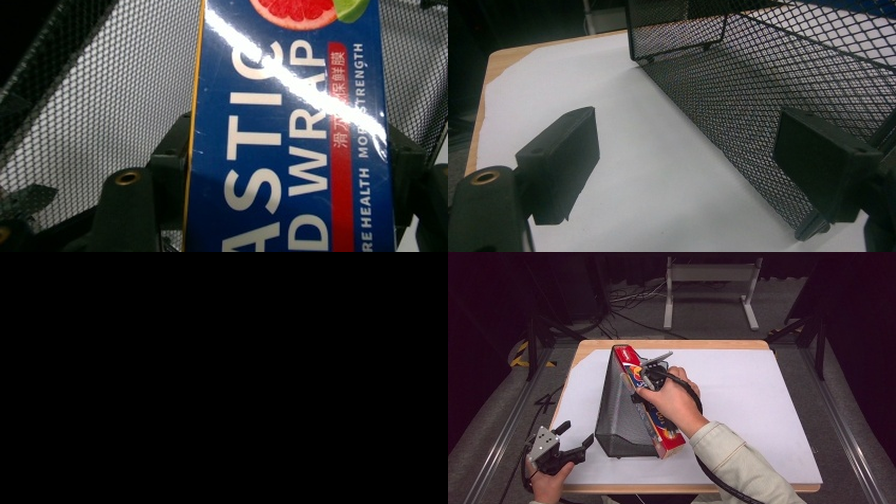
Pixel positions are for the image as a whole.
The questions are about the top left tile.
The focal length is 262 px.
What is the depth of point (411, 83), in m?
0.214
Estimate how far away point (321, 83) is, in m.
0.077
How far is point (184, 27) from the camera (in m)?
0.293
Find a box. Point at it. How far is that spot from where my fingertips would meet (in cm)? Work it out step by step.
Where the fingertips would meet: at (275, 128), depth ≈ 11.2 cm
Box: at (288, 144), depth ≈ 7.3 cm
Forward = object depth − fingertip depth = 7.3 − 11.2 = -3.9 cm
Right of the fingertips ≈ 0.1 cm
Down from the fingertips ≈ 0.2 cm
Distance = √(forward² + right² + down²) = √((-3.9)² + 0.1² + 0.2²) = 3.9 cm
